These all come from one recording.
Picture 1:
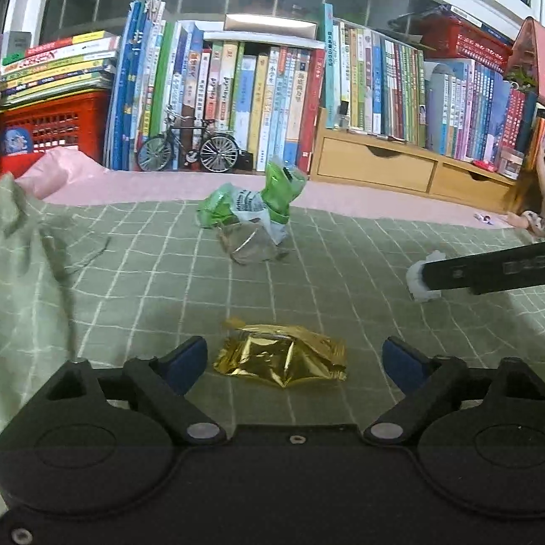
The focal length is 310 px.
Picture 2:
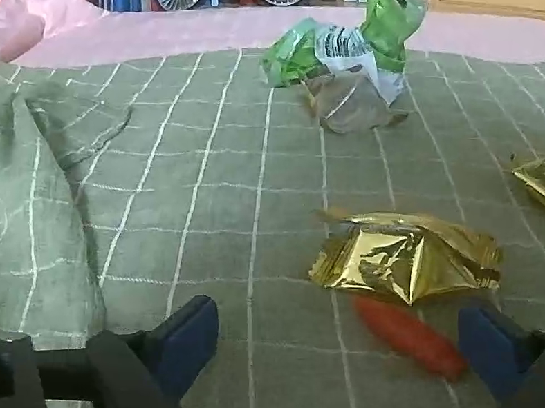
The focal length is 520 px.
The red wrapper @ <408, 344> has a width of 1.4 cm.
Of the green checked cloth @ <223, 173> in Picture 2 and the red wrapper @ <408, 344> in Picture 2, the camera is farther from the green checked cloth.
